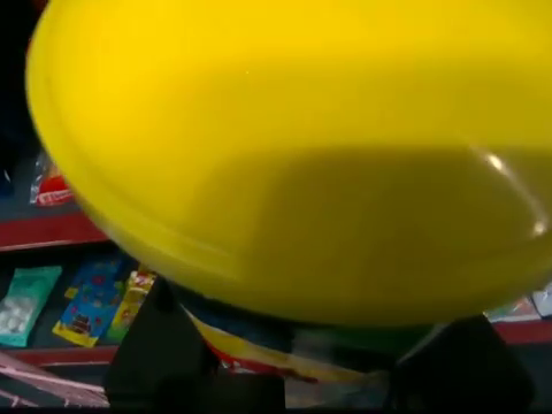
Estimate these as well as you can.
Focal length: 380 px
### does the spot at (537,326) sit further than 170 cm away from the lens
no

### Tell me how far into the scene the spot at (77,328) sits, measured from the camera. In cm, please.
Its depth is about 83.3 cm.

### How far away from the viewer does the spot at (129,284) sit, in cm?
87.3 cm, roughly.

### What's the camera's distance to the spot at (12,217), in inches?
19.9 in from the camera.

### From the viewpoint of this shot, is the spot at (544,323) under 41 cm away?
no

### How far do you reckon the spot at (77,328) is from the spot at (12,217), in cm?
Straight line: 42.8 cm.

